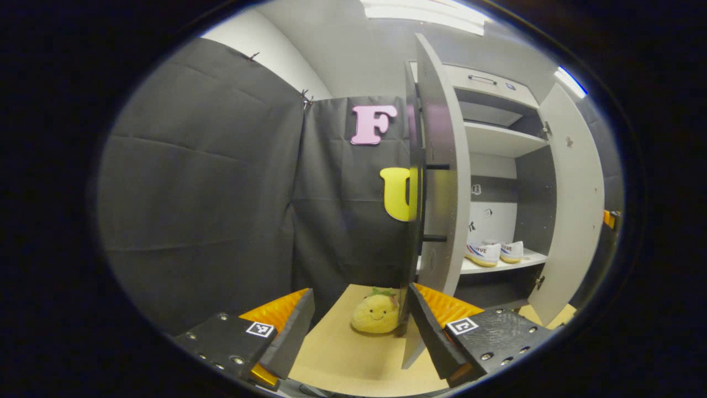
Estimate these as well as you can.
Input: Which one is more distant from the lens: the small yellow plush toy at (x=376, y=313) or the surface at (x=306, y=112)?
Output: surface at (x=306, y=112)
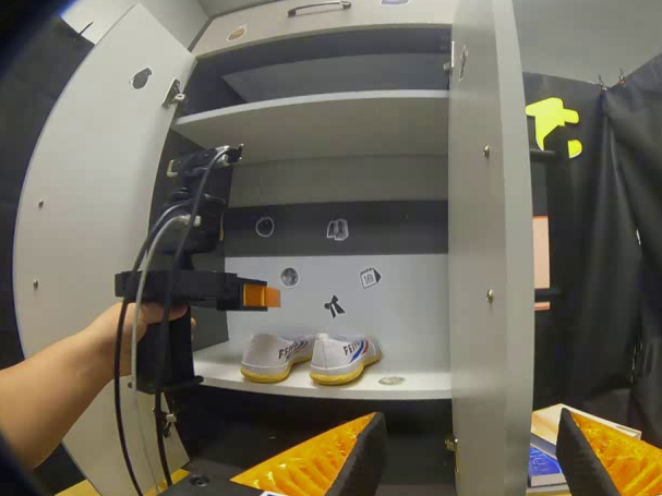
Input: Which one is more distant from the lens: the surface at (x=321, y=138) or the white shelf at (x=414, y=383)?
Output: surface at (x=321, y=138)
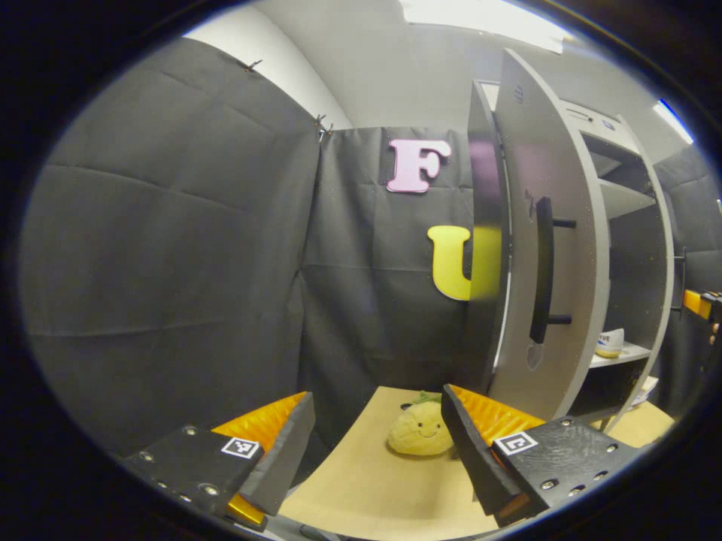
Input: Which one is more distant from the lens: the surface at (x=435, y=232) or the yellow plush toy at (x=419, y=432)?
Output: surface at (x=435, y=232)
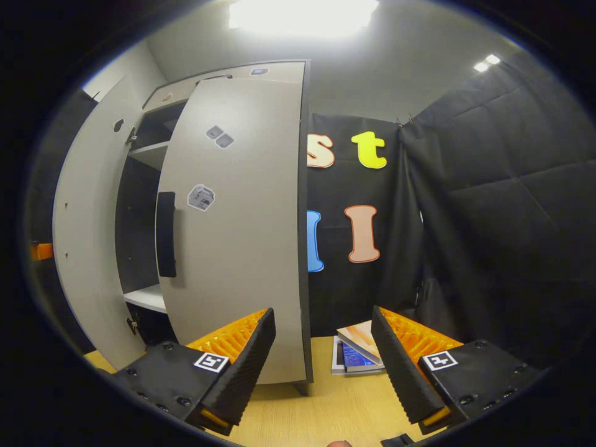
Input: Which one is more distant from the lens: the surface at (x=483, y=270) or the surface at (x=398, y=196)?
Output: surface at (x=398, y=196)
